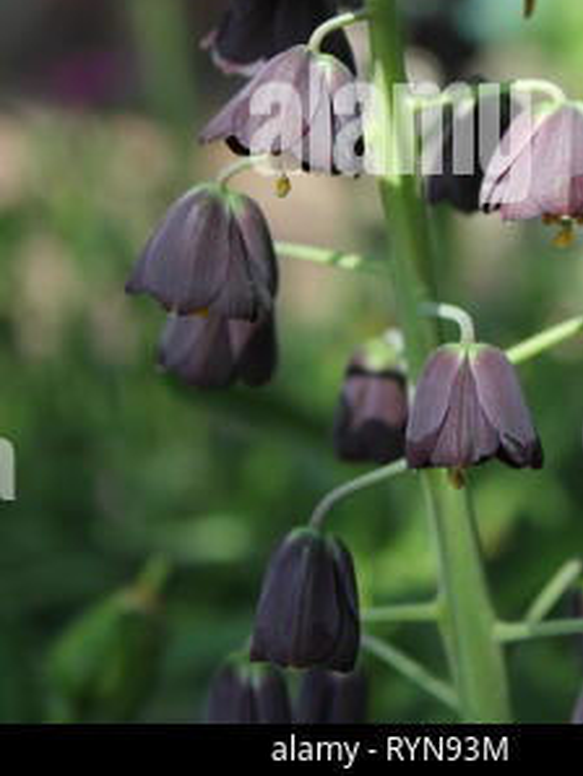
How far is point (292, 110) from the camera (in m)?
0.442
